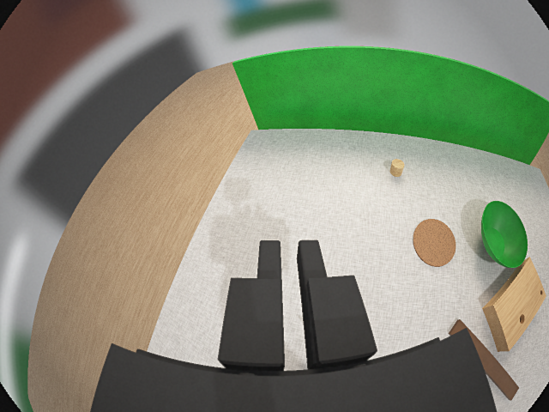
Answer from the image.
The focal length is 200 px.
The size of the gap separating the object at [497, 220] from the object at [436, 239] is 6.1 cm.
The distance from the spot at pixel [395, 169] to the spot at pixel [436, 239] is 17.8 cm.
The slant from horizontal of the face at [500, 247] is 2 degrees.
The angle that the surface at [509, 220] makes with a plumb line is 37 degrees.
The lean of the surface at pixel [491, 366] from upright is 90 degrees.
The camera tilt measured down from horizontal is 53 degrees.
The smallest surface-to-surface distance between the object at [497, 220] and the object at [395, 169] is 20.9 cm.
